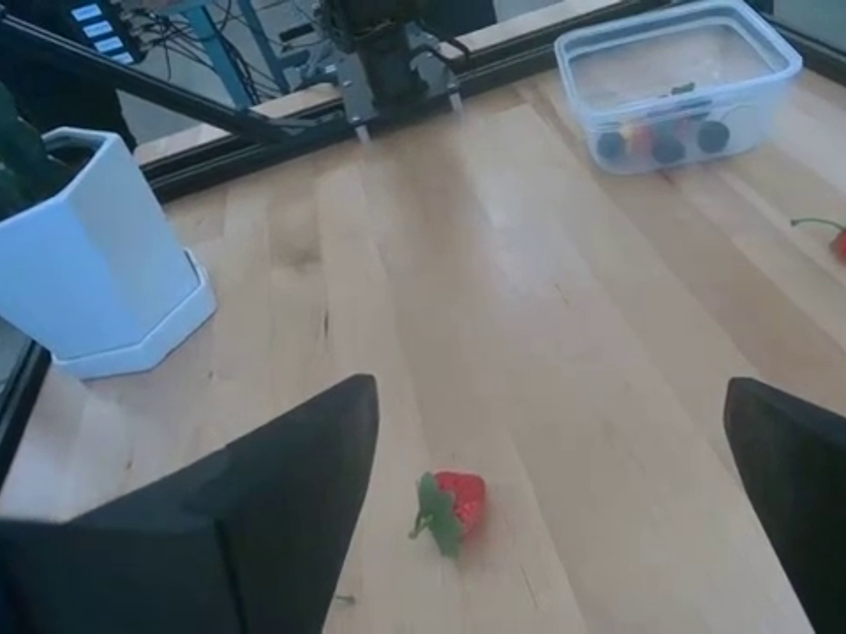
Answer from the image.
* **the white pot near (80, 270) lateral side vs the fingertips:** left
* **the white pot depth along approach from the jaw tips:** 25.3 centimeters
